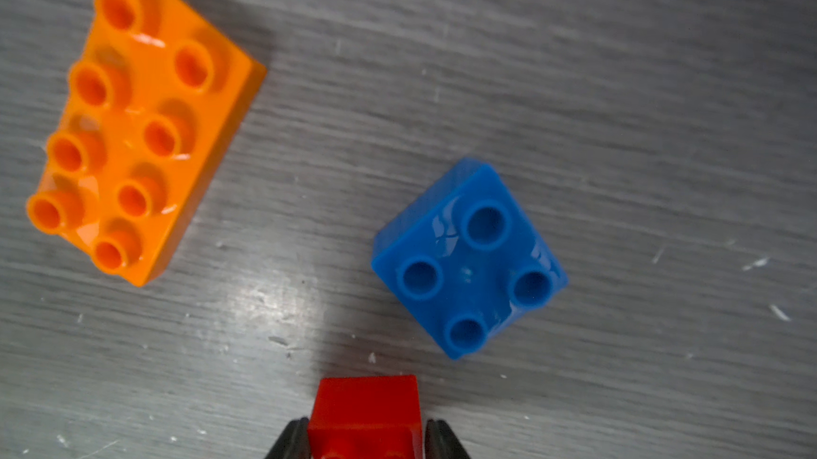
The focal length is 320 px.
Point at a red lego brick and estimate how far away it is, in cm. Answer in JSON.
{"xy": [366, 415], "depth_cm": 8.7}
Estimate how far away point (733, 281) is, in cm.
8.5
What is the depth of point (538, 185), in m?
0.080
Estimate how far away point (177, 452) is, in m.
0.120
